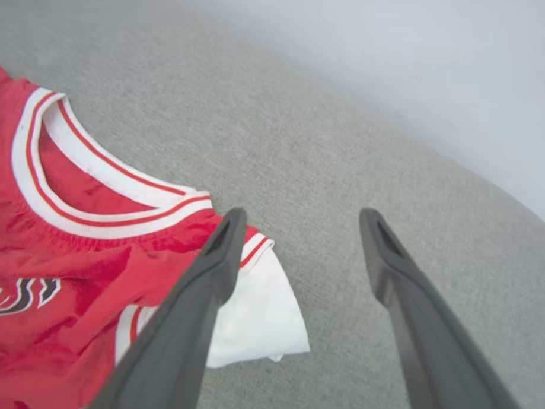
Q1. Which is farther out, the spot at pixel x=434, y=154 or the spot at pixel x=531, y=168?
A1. The spot at pixel x=531, y=168

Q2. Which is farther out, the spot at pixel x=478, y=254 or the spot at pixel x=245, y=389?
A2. The spot at pixel x=478, y=254

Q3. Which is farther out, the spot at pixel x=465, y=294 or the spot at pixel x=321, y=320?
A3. The spot at pixel x=465, y=294

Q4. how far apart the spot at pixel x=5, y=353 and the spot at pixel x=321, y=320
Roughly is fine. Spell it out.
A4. Eighteen centimetres

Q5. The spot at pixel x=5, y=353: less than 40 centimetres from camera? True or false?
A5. True

